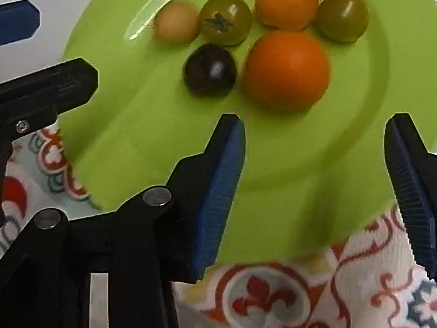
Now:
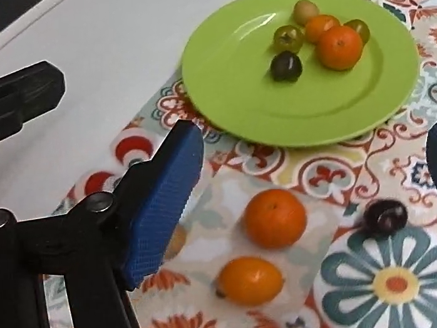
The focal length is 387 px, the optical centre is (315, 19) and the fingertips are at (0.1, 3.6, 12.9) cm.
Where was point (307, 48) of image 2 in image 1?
[256, 36]
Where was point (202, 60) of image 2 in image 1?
[100, 46]
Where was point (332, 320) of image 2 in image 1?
out of view
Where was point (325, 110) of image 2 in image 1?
[277, 170]
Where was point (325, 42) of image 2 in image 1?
[288, 27]
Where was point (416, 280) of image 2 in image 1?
out of view
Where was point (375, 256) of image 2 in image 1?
out of view
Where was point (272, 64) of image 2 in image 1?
[186, 68]
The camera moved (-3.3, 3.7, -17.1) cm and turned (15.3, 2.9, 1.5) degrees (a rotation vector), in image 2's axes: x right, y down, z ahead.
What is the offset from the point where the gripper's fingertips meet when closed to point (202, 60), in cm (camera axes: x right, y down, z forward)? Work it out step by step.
In image 1: (100, 46)
Lens distortion: too large to triangulate
Estimated depth: about 35.0 cm
Right of the camera: about -10.6 cm
Down from the camera: about 3.9 cm
Offset = (right, down, depth) - fingertips = (-10.6, 3.9, 35.0) - (0.1, 3.6, 12.9) = (-10.7, 0.3, 22.1) cm
Would closing now pinch that exact spot? no
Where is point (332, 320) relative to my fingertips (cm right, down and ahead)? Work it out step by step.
In image 1: out of view, so can't triangulate
Estimated depth: about 17.9 cm
Right of the camera: about 1.0 cm
Down from the camera: about 18.0 cm
Offset = (right, down, depth) - fingertips = (1.0, 18.0, 17.9) - (0.1, 3.6, 12.9) = (0.9, 14.4, 5.0) cm
Would closing now pinch that exact spot? no
